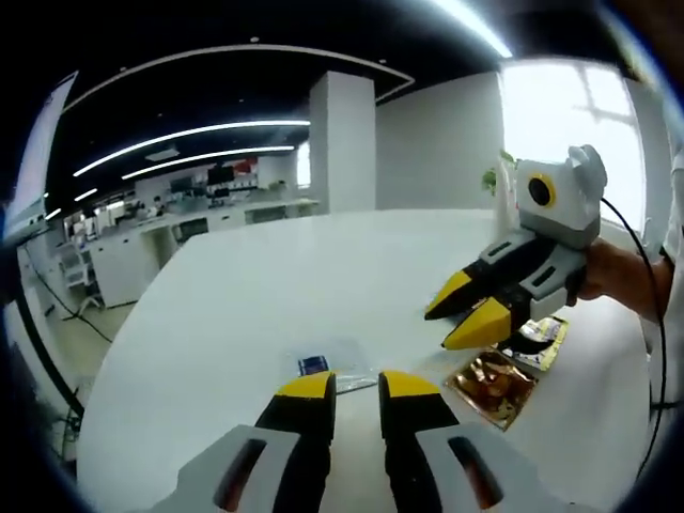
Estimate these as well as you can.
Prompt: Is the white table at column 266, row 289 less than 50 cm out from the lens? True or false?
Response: true

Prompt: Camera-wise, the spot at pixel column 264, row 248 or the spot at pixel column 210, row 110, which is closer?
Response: the spot at pixel column 264, row 248

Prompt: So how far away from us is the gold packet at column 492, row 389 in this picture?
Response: approx. 12.5 cm

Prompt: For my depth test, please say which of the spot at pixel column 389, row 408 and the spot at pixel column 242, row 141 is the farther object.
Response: the spot at pixel column 242, row 141

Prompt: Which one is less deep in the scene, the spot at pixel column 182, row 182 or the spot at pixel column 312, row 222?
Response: the spot at pixel column 312, row 222

